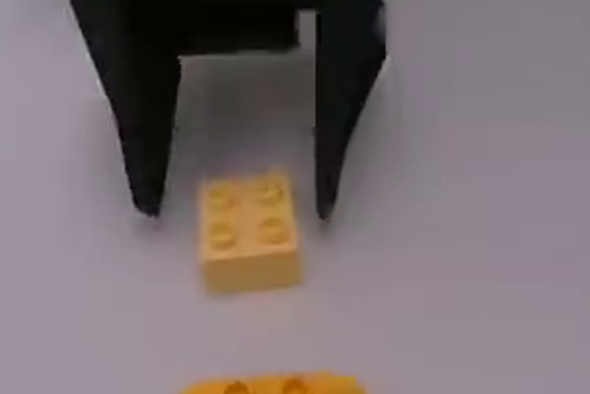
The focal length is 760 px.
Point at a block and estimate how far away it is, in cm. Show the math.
Pixel: (250, 236)
Edges: (240, 178), (254, 288)
Size in the image = √((254 - 240)² + (288 - 178)²) = 111 px
Real size ≈ 3.9 cm
Distance = focal length × real size / size in the image = 760 × 3.9 / 111 = 26.7 cm
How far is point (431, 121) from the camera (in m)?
0.309
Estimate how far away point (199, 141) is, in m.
0.309
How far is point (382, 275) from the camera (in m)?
0.258
